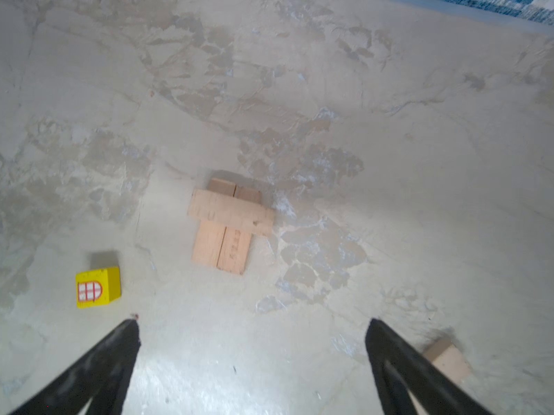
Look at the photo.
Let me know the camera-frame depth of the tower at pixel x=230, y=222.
The distance from the camera to the tower at pixel x=230, y=222 is 20.0 centimetres.
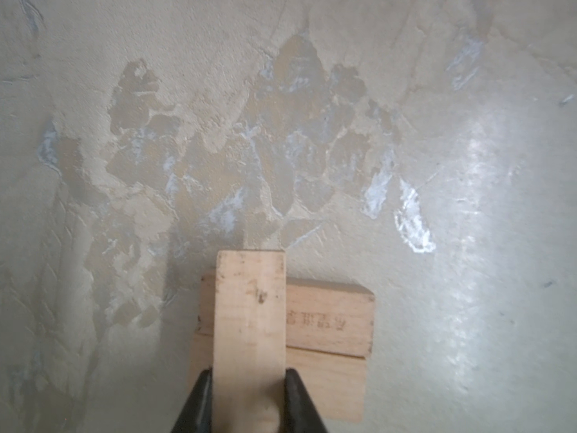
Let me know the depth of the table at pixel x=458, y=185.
The distance from the camera to the table at pixel x=458, y=185 is 13.6 centimetres.
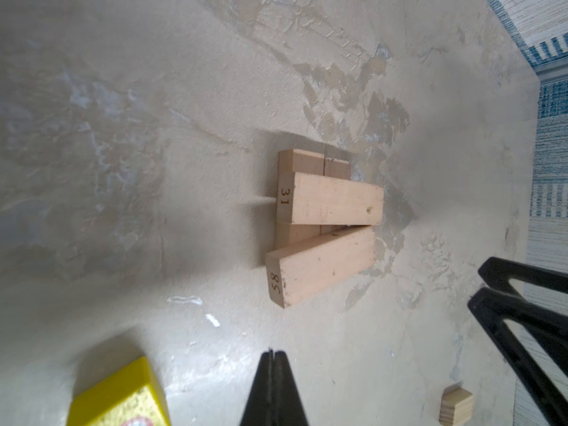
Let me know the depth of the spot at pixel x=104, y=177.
The distance from the camera to the spot at pixel x=104, y=177 is 9.7 centimetres.
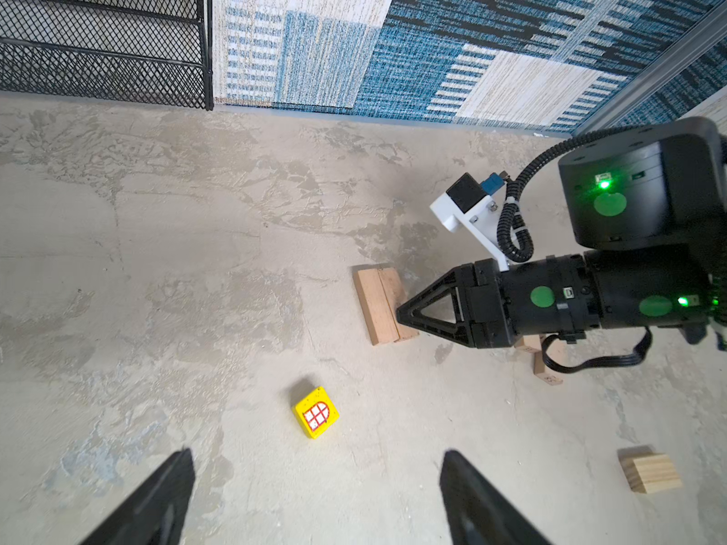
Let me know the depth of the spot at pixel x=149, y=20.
The distance from the camera to the spot at pixel x=149, y=20 is 27.7 centimetres.
